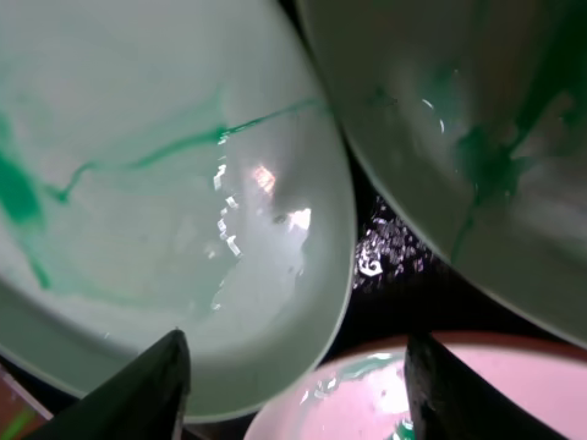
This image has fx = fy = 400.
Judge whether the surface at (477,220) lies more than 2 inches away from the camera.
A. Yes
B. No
A
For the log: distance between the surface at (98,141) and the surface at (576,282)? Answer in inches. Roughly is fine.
5 inches
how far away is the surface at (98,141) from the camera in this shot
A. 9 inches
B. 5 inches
B
